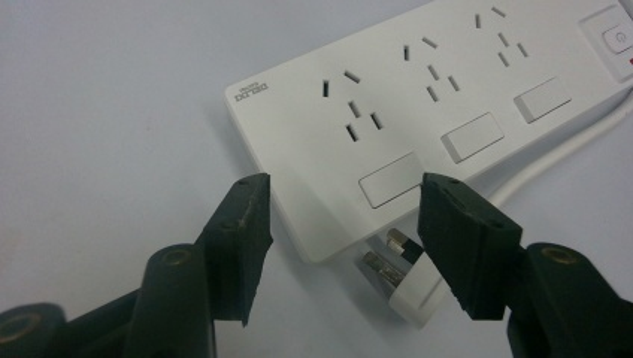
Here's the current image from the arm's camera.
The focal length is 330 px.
(1) how far away is the spot at 20,218 from the camera in this shot
Solution: 5.6 inches
(2) What's the distance to the spot at 27,212 from the camera position?
Solution: 5.6 inches
(3) Let me check the distance from the spot at 27,212 to the spot at 321,81.
Solution: 5.6 inches
(4) Give me the range from the camera to the spot at 297,17.
Solution: 6.9 inches
(5) If I drew a straight line from the spot at 303,124 to the spot at 20,218, how long would it be?
Solution: 5.2 inches
